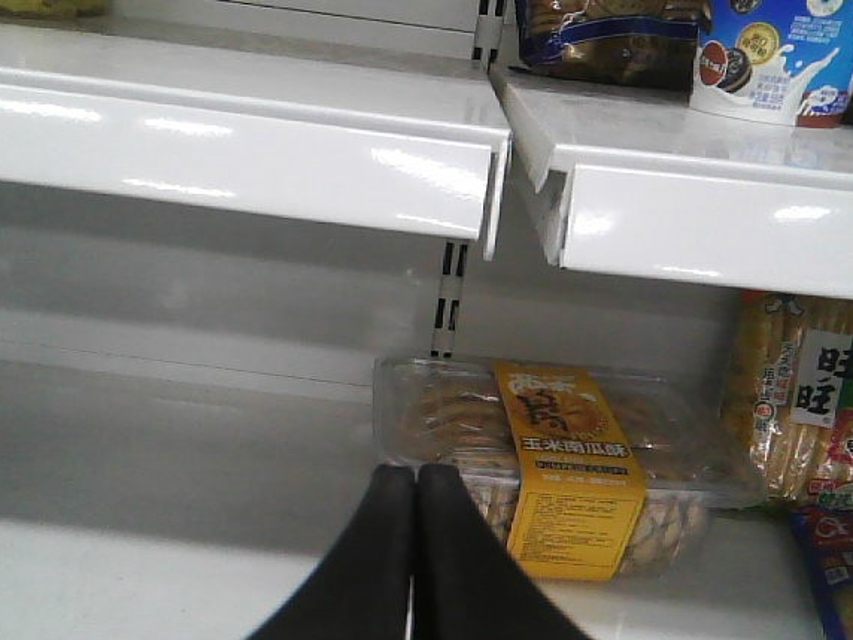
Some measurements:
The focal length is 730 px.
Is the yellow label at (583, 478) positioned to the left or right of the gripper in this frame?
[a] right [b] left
[a]

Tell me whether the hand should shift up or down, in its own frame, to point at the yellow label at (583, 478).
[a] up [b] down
[b]

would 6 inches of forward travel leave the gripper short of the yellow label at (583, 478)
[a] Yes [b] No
[a]

